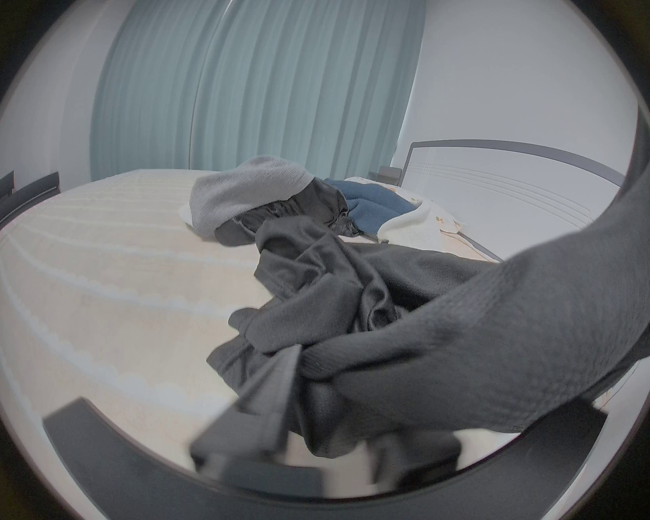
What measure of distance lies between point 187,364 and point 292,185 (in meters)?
0.253

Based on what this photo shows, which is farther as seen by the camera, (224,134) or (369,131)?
(369,131)

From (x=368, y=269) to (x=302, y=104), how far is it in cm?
150.5

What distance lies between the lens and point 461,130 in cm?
61.0

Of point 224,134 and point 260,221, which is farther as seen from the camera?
point 224,134

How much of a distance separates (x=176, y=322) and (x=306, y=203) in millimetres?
254

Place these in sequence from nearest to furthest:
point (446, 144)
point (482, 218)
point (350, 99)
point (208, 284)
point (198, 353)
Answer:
point (198, 353), point (208, 284), point (482, 218), point (446, 144), point (350, 99)

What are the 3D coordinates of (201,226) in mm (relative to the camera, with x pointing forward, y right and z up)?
(203, -163, 43)

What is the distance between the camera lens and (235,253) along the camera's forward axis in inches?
8.34

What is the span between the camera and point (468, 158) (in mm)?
577

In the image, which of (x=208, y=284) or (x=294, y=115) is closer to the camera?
(x=208, y=284)

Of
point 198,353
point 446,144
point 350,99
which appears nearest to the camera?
point 198,353

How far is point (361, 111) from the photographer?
114.0 centimetres

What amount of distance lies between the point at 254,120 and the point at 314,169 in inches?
24.44

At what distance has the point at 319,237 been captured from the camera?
19.4 centimetres

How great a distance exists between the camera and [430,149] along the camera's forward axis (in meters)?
0.827

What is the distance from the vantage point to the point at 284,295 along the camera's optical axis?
163 millimetres

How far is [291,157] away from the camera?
1266mm

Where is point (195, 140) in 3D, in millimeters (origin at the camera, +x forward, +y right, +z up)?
(1064, -1052, 974)

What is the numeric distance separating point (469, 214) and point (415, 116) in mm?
980

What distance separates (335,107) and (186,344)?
1.598 metres

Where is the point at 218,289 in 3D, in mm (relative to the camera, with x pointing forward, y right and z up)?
(152, -102, -29)

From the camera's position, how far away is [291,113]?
1.087m
